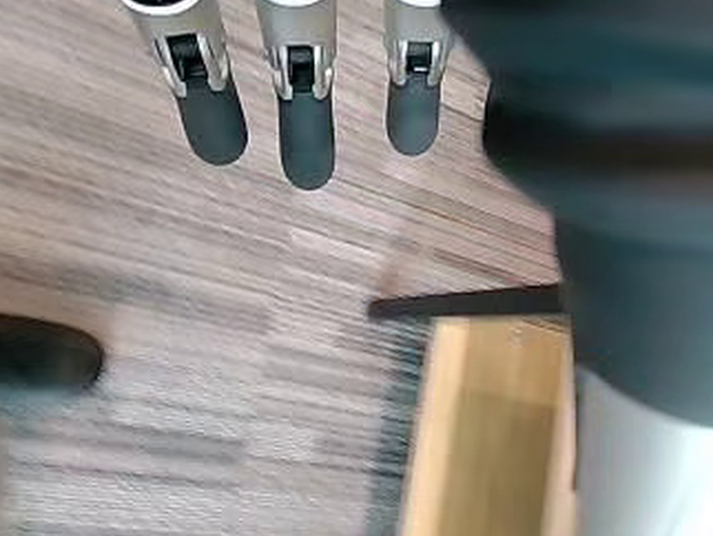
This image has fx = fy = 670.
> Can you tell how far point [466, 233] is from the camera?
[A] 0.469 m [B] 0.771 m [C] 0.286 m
B
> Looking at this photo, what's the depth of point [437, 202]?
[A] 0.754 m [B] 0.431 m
A
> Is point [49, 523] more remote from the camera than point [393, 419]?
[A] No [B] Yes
A
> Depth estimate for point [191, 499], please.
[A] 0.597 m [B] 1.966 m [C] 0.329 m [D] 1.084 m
A
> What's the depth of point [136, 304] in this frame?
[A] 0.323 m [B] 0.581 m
B
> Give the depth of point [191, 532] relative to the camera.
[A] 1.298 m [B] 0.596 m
B
